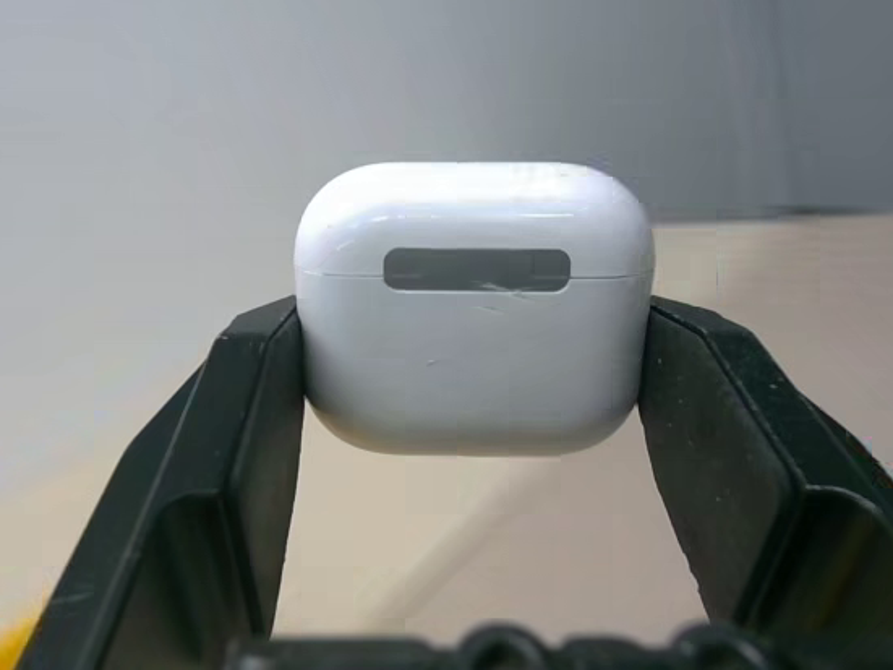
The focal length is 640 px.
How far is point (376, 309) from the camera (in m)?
0.085
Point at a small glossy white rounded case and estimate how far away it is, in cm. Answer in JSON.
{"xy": [475, 296], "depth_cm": 8.4}
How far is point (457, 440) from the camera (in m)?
0.090
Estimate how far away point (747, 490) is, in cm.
6.5
